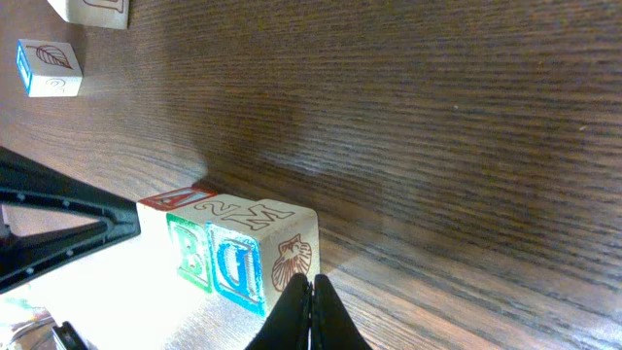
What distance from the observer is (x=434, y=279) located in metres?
0.097

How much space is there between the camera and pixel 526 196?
7.7 centimetres

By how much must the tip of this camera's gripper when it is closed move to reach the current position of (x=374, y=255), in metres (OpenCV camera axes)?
(0.023, -0.007, 0.014)

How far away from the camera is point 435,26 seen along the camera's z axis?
0.082m

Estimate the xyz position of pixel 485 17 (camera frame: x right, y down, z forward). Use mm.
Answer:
(43, -38, 75)

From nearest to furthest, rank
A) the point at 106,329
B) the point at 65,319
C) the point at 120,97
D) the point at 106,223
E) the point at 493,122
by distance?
the point at 493,122
the point at 106,223
the point at 120,97
the point at 106,329
the point at 65,319

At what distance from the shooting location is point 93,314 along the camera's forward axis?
1.278 ft

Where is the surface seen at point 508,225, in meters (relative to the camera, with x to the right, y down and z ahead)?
(0.052, 0.013, 0.081)

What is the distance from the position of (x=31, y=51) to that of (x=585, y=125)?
311 millimetres

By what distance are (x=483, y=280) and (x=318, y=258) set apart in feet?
0.187

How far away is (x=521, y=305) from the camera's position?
0.083 m

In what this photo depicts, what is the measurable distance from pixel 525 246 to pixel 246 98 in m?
0.109

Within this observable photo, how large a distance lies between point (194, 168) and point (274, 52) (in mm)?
82

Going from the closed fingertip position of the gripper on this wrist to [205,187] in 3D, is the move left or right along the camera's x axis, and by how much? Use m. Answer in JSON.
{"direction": "left", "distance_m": 0.054}

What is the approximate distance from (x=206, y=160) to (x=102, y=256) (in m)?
0.232

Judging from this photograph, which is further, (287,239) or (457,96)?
(287,239)

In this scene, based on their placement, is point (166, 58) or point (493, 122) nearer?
point (493, 122)

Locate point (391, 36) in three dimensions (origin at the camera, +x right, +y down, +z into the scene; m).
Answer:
(0.024, -0.039, 0.090)

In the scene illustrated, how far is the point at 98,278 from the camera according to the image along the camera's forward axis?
33.8cm

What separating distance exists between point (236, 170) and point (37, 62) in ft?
0.639

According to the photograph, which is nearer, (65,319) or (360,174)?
(360,174)

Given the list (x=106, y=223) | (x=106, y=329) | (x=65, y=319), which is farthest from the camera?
(x=65, y=319)

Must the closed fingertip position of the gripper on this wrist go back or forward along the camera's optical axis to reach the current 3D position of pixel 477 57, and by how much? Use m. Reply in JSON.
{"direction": "back", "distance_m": 0.017}

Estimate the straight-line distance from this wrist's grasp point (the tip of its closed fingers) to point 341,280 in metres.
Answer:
0.029

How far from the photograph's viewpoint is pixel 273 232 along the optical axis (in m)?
0.103

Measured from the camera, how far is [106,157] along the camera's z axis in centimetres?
24.8

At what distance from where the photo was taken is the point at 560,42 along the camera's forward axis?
0.223 ft
